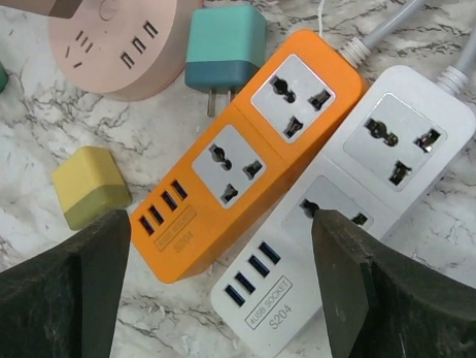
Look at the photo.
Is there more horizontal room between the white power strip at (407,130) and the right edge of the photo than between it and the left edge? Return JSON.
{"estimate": "no"}
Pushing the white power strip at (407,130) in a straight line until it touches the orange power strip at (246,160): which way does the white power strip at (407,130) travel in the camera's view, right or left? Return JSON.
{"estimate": "left"}
